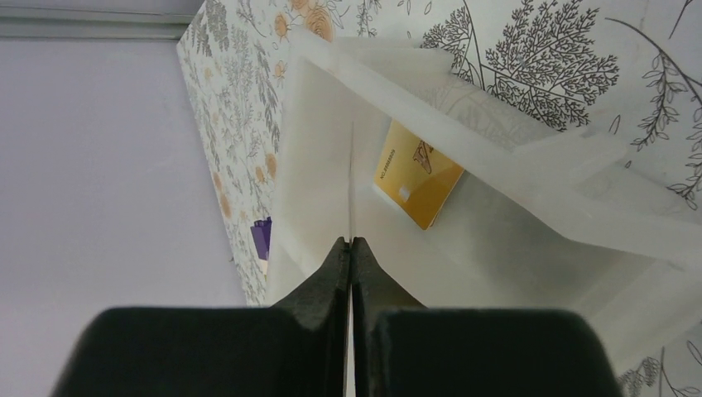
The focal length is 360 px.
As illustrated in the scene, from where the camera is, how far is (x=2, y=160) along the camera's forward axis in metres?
0.426

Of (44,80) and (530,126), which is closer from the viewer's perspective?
(530,126)

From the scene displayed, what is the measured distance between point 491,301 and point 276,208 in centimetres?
13.7

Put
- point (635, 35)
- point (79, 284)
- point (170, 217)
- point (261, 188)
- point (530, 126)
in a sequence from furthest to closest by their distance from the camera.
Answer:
point (170, 217), point (79, 284), point (261, 188), point (530, 126), point (635, 35)

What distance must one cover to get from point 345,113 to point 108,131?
0.446 meters

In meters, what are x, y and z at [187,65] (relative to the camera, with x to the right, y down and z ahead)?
(-0.244, -0.201, 0.520)

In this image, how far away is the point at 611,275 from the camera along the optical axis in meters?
0.156

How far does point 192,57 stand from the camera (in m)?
0.496

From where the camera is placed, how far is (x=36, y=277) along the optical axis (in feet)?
1.452

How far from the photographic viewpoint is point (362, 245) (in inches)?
5.40

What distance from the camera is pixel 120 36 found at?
0.487 meters

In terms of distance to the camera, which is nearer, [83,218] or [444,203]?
[444,203]

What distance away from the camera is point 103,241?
487mm

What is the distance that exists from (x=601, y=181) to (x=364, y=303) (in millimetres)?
103

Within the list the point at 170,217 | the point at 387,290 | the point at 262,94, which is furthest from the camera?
the point at 170,217

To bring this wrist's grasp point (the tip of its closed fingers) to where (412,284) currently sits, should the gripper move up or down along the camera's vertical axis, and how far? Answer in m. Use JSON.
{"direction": "down", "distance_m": 0.030}

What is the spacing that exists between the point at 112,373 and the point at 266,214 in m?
0.420

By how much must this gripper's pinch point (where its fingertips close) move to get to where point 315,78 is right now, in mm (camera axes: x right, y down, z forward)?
(-18, -78, 24)

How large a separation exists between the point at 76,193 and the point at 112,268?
0.111 m

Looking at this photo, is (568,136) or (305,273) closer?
(568,136)

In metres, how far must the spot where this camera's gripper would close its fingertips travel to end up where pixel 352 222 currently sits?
0.086

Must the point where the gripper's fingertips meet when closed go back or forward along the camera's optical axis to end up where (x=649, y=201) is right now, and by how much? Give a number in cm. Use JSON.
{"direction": "back", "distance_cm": 2.3}

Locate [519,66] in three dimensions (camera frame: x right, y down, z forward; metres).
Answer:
(0.077, -0.063, 0.165)

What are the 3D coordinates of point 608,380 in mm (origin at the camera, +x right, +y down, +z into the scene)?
(22, 15, 30)

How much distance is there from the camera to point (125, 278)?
1.651ft

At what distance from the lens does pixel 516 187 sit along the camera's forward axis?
103 millimetres

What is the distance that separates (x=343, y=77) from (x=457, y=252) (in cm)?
12.9
